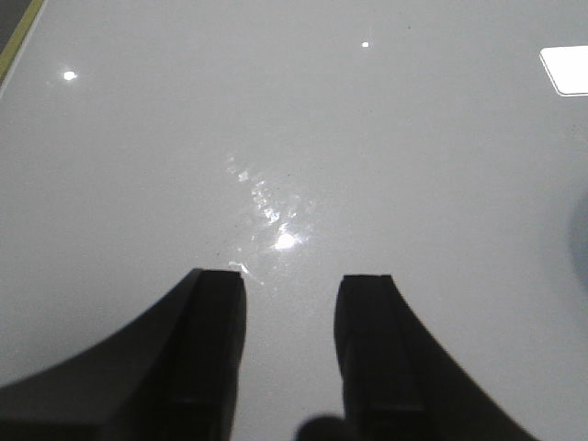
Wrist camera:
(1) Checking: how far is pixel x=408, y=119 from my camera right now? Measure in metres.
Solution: The depth is 0.451 metres.
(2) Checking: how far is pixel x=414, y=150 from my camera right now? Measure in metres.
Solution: The depth is 0.427 metres.
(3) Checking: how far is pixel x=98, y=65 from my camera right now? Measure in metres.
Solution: The depth is 0.534 metres.
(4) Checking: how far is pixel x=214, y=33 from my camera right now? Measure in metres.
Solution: The depth is 0.559 metres.
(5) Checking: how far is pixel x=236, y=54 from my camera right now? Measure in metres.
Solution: The depth is 0.531 metres.
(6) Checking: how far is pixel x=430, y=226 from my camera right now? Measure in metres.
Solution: The depth is 0.377 metres.
